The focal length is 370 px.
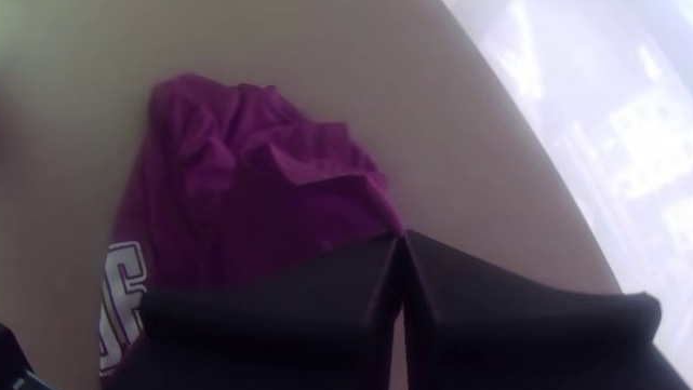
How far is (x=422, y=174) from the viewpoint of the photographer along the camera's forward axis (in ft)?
1.146

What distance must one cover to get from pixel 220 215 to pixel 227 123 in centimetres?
8.1

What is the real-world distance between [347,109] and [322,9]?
14.2 centimetres

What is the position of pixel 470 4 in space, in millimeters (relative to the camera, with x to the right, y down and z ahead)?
(244, -381, 645)

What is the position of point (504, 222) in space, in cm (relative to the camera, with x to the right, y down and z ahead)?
(15.8, 3.1, 35.2)

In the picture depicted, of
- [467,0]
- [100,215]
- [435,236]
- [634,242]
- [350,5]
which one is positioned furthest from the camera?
[467,0]

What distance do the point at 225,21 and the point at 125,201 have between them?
216mm

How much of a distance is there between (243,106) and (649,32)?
0.556 metres

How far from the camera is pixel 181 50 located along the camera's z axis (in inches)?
13.03

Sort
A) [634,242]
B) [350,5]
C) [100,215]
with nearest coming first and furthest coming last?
[100,215] → [350,5] → [634,242]

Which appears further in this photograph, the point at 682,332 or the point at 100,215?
the point at 682,332

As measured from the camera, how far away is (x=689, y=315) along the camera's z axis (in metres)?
0.428

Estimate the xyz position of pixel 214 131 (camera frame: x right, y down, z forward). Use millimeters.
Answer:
(-110, -49, 292)

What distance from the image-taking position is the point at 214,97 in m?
0.301

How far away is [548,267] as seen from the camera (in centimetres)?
34.6

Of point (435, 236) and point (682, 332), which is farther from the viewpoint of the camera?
point (682, 332)

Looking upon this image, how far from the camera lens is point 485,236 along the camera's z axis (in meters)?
0.341

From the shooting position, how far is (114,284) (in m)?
0.247

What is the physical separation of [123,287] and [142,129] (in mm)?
138

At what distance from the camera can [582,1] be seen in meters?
0.447

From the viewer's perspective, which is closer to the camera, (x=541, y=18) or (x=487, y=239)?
(x=487, y=239)

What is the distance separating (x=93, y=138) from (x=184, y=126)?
97 millimetres

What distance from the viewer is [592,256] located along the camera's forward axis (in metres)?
0.366
